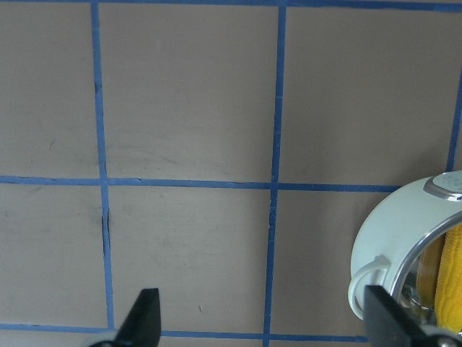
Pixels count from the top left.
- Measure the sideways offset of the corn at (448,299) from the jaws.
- right 25.3 centimetres
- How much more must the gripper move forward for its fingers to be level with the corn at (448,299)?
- 23.7 centimetres
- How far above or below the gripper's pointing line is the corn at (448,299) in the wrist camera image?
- down 12.2 centimetres
